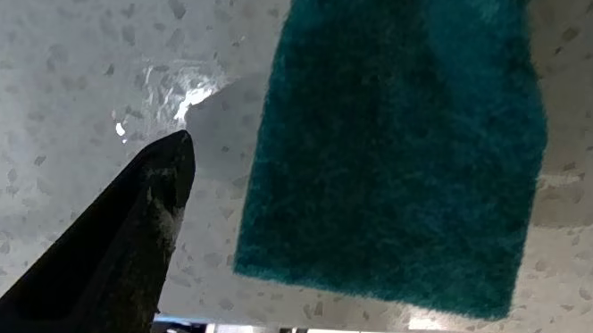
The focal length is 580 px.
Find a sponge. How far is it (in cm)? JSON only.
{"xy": [402, 138], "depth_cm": 11.7}
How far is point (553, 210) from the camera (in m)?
0.14
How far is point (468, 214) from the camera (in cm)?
12.1
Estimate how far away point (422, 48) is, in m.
0.11
